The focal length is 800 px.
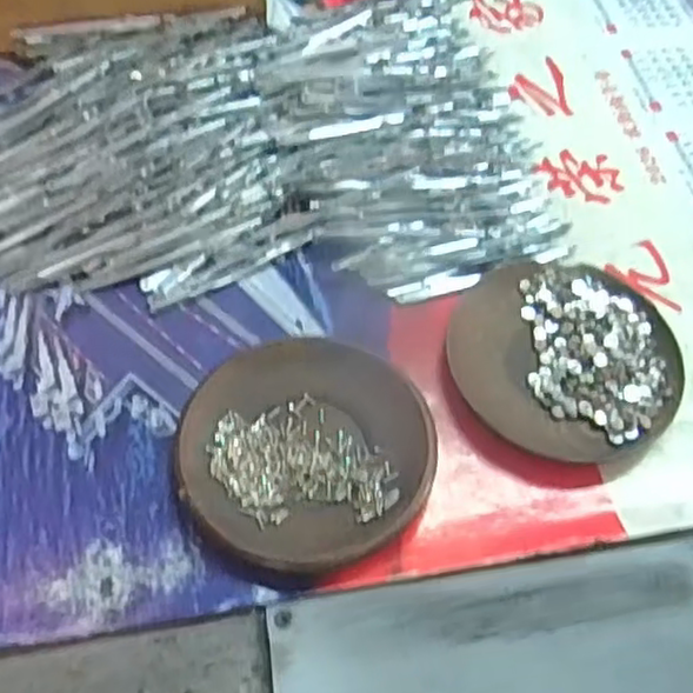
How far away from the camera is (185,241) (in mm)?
430

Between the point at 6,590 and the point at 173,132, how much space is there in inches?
10.07

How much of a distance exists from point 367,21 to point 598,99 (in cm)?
16.2

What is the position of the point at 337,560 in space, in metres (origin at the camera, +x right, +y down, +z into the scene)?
(-0.004, 0.089, 0.335)

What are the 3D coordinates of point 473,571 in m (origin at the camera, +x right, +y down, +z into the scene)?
(0.055, 0.096, 0.342)

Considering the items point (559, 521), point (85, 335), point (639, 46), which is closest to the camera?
point (559, 521)

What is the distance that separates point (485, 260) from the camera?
0.437 metres

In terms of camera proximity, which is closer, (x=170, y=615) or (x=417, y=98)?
(x=170, y=615)

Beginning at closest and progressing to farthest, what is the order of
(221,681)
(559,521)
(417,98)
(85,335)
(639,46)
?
(221,681) → (559,521) → (85,335) → (417,98) → (639,46)

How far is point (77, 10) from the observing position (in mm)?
514

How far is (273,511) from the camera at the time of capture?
0.352m

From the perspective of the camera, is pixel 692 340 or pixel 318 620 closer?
pixel 318 620

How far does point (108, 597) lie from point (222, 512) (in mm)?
57

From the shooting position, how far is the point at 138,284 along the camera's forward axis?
427mm

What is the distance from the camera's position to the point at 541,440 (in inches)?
14.96

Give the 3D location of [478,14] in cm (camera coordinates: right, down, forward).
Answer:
(9.5, -23.9, 56.8)

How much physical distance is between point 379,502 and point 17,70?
370 mm

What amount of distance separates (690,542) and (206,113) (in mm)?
344

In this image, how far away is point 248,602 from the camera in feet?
1.098

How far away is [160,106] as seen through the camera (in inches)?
18.34

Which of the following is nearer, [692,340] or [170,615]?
[170,615]

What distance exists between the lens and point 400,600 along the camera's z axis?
13.08 inches

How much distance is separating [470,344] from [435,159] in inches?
4.44
